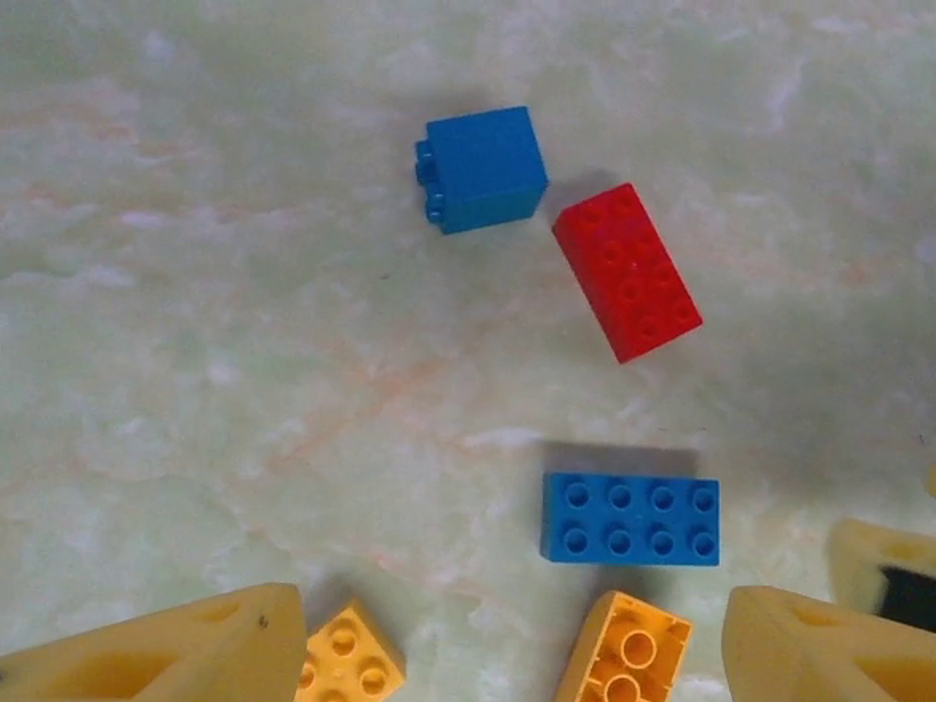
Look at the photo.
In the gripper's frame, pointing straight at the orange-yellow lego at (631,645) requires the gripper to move down.
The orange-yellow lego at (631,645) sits 15.3 cm from the gripper's fingertips.
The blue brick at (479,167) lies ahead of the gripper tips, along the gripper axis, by 16.4 cm.
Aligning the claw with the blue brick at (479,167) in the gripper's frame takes 1.4 cm to the left and 3.0 cm up.
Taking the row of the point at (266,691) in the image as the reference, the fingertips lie above it.
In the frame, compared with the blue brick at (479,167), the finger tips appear lower.
